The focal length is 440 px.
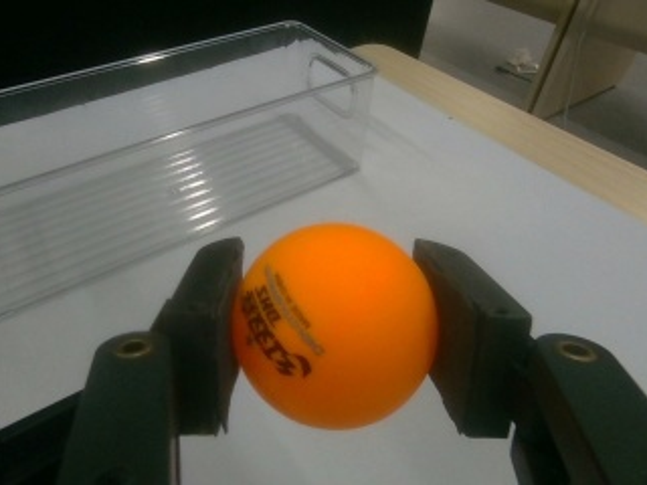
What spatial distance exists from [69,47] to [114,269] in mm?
923

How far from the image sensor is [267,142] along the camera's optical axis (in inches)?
12.97

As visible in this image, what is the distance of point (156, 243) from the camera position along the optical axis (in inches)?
10.05

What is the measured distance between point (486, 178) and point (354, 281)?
0.280 meters

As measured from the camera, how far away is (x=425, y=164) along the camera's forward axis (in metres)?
0.326

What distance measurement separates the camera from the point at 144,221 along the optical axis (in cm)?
26.7

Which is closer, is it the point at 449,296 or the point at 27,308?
the point at 449,296

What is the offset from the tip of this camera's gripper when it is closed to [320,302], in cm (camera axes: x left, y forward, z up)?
(0.0, -4.9, -0.2)

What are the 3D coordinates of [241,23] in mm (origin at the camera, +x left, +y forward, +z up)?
(213, 1125, 571)

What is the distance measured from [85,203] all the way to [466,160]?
0.268m

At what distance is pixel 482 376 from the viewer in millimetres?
72

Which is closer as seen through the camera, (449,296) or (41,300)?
(449,296)

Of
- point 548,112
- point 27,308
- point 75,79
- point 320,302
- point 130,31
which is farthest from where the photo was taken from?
point 548,112

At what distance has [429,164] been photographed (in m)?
0.327

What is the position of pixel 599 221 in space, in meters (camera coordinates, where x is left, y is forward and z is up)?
(-0.175, 0.294, 0.014)

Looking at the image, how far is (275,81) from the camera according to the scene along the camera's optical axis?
338 mm

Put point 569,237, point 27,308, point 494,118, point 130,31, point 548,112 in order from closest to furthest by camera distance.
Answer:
point 27,308 → point 569,237 → point 494,118 → point 130,31 → point 548,112

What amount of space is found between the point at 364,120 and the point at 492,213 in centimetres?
10.2

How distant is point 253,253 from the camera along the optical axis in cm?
25.6

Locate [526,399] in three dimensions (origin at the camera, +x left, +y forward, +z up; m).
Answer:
(-0.031, 0.069, -0.024)

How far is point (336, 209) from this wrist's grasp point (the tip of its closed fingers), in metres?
0.177

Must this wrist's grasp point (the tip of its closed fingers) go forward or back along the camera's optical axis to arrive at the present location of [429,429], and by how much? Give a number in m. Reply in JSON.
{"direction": "forward", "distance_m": 0.080}

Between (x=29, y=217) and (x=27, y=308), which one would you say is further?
(x=29, y=217)

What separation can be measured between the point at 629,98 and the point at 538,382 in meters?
2.257

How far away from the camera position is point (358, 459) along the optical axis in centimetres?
18.1

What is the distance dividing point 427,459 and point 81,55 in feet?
3.567

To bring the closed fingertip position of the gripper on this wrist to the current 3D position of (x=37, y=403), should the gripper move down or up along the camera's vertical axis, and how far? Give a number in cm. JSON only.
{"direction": "down", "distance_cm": 6.6}
